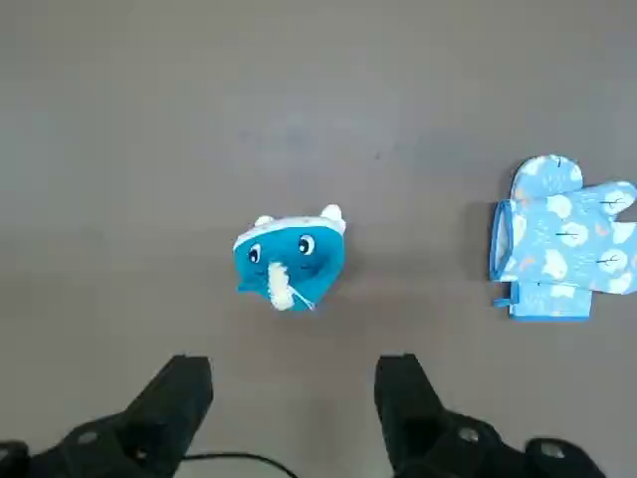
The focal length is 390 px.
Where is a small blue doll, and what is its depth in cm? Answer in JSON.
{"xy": [290, 261], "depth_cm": 43.1}
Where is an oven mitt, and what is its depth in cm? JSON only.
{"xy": [562, 239], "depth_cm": 58.3}
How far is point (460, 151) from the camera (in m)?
0.595
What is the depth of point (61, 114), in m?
0.584
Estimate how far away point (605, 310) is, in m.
0.632
